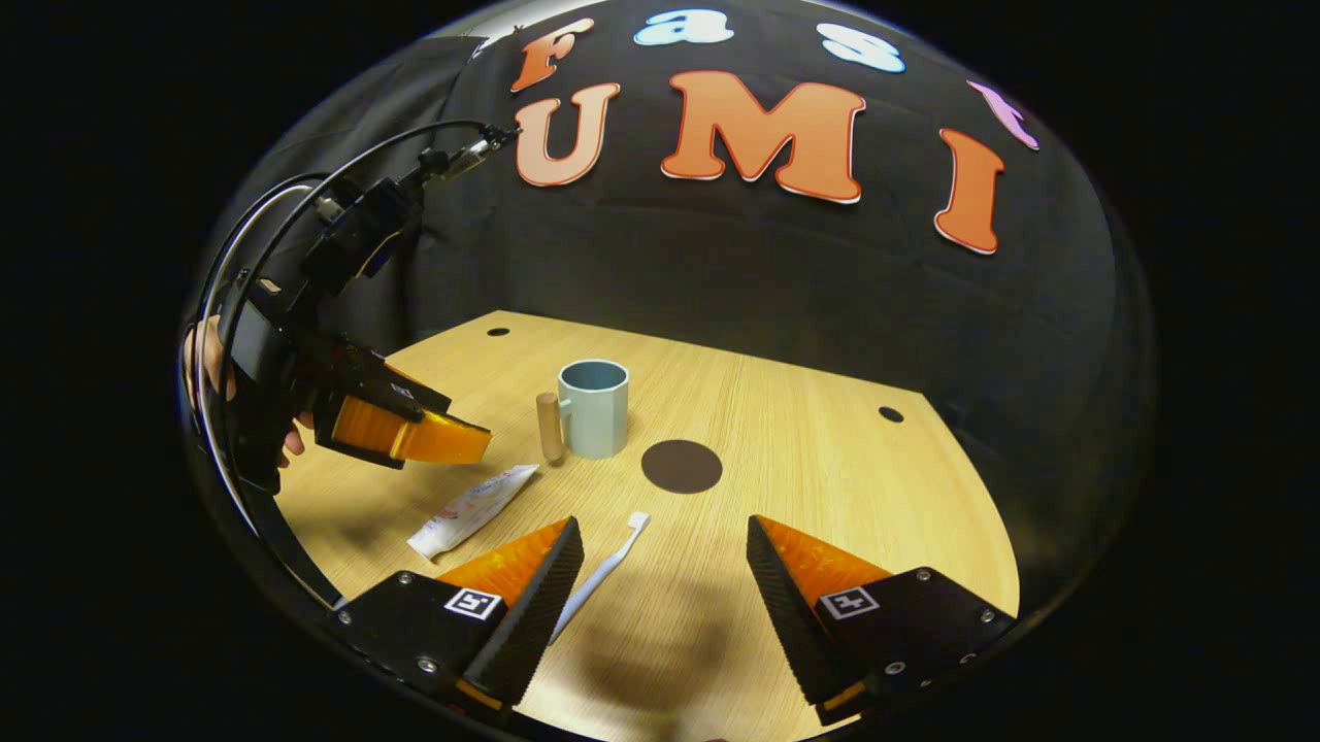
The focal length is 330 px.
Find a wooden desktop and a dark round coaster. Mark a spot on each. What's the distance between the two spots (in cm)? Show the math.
Wooden desktop: at (825, 484), depth ≈ 33.4 cm
Dark round coaster: at (681, 465), depth ≈ 35.7 cm
Difference across the image ≈ 17.1 cm
Depth difference = 35.7 − 33.4 = 2.3 cm
Distance = √(difference across the image² + depth difference²) = √(17.1² + 2.3²) = 17.3 cm
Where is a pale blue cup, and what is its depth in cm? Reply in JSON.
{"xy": [595, 407], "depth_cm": 32.0}
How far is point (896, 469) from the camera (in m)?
0.358
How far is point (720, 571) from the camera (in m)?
0.233
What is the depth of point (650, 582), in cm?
21.8
